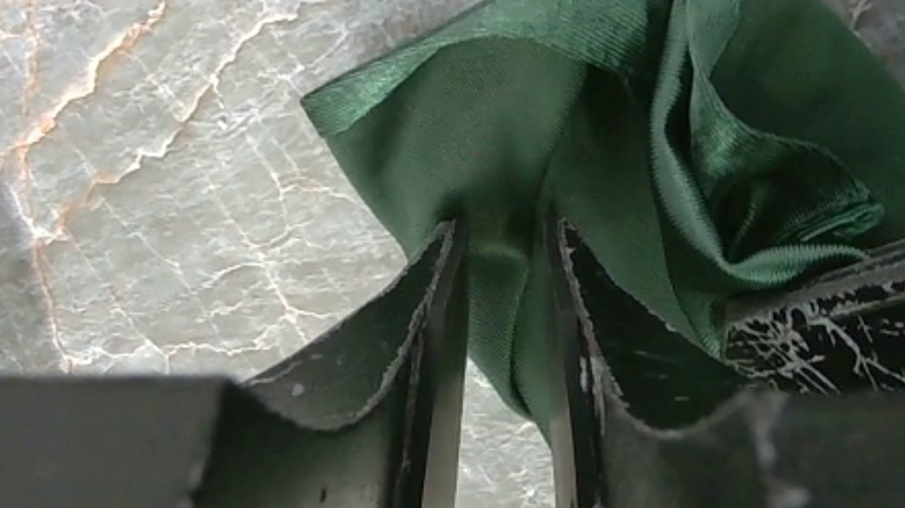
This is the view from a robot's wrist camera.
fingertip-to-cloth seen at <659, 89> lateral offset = Right by 24 millimeters.
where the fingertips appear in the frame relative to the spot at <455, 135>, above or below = Below.
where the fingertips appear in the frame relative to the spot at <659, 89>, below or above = Below.
